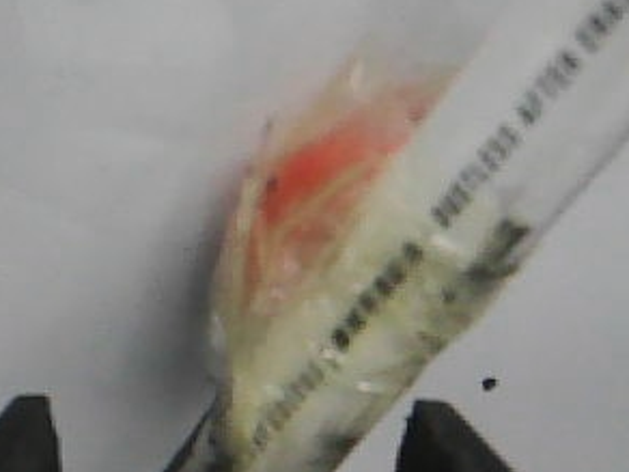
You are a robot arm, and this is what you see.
**Question:** Depth estimate for the surface at (231, 160), please. Tell me briefly.
**Answer:** Depth: 0.120 m.

**Question:** What is the distance between the surface at (339, 348) and the surface at (231, 160), measured point to point? Tell me briefly.
**Answer:** About 0.028 m.

**Question:** Work out how far the surface at (537, 300) is from the surface at (203, 108). Tell me briefly.
**Answer:** Around 0.058 m, point to point.

**Question:** By what amount is the surface at (537, 300) deeper than the surface at (203, 108)? Tell me briefly.
**Answer:** Around 0.033 m, I think.

**Question:** is the surface at (619, 332) nearer to camera compared to the surface at (134, 132)
Reply YES or NO.
**Answer:** NO.

**Question:** At what distance from the camera does the surface at (339, 348) appear? Tell me briefly.
**Answer:** Around 0.104 m.

**Question:** Tell me the distance from the camera to the surface at (158, 445). Tell me briefly.
**Answer:** About 0.155 m from the camera.

